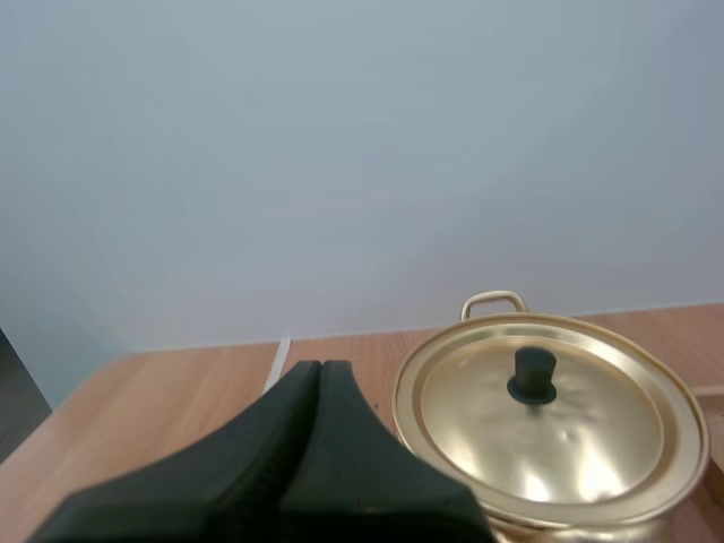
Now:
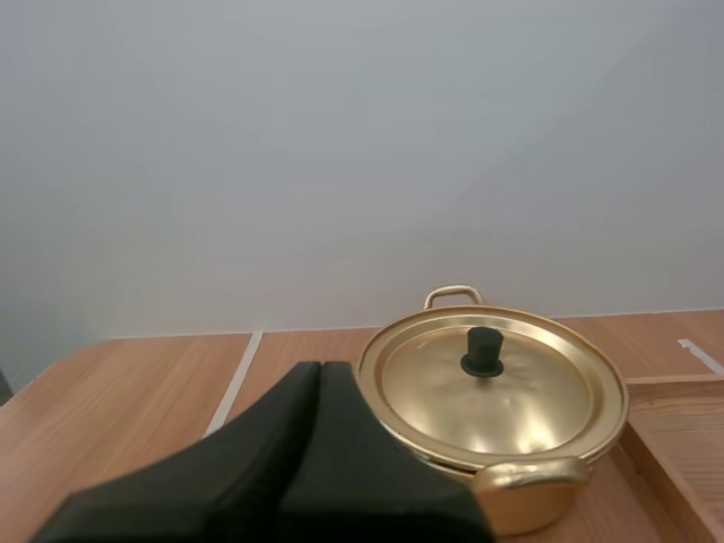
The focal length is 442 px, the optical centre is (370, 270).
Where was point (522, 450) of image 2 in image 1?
[585, 498]
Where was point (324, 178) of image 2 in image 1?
[347, 177]
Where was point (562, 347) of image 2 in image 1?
[623, 363]
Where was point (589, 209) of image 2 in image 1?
[642, 196]
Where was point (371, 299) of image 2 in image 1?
[403, 301]
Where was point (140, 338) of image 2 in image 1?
[169, 349]
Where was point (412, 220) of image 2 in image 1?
[444, 217]
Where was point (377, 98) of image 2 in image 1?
[401, 88]
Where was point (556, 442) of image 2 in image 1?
[624, 486]
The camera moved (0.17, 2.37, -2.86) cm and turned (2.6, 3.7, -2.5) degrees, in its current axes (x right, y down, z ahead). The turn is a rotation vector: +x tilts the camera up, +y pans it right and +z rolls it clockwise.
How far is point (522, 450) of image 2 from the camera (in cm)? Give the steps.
Same point in image 1: (585, 498)
Lens distortion: small
Corrected for the turn = (585, 498) rotated by (-2.6, -3.7, 2.5) degrees = (545, 526)
Shift in y = 526 - 450 = 76 px
Pixels from centre = 526 - 270 = 256 px
Depth = (focal length × move down - pixels from centre × move ahead) / shift = (442 × 2.37 - 256 × (-2.86)) / 76 = (1047.54 - (-732.16)) / 76 = 1779.7 / 76 = 23.4 cm
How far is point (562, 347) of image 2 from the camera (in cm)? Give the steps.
Same point in image 1: (623, 363)
Lens distortion: small
Corrected for the turn = (623, 363) rotated by (-2.6, -3.7, 2.5) degrees = (584, 391)
Shift in y = 391 - 347 = 44 px
Pixels from centre = 391 - 270 = 121 px
Depth = (focal length × move down - pixels from centre × move ahead) / shift = (442 × 2.37 - 121 × (-2.86)) / 44 = (1047.54 - (-346.06)) / 44 = 1393.6 / 44 = 31.7 cm
